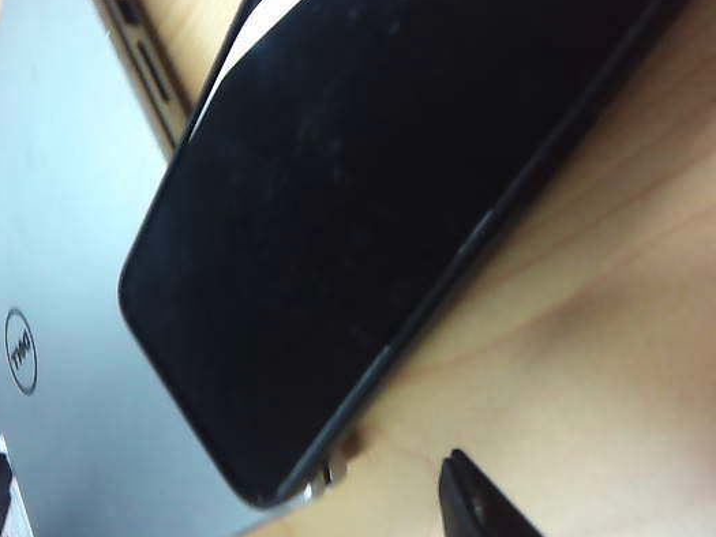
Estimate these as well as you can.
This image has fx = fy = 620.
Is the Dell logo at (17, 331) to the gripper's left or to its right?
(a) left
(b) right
(a)
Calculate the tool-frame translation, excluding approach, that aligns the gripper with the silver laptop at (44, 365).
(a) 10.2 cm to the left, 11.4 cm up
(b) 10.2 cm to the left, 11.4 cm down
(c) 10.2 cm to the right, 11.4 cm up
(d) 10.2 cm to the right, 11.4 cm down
(b)
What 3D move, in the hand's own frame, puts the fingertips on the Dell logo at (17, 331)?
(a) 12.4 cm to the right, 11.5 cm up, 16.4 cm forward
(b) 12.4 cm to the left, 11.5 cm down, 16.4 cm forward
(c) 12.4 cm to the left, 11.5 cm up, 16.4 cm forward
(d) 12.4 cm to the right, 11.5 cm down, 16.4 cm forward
(b)
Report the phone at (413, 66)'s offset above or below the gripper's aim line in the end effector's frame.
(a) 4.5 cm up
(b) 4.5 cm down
(a)
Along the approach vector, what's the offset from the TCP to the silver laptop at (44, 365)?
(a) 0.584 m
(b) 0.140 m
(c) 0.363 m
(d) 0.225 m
(b)
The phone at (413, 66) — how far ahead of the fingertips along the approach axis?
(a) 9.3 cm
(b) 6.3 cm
(b)
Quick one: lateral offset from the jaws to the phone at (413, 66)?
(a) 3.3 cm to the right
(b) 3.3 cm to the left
(a)
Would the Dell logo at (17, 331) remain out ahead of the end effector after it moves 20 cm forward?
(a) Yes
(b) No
(b)
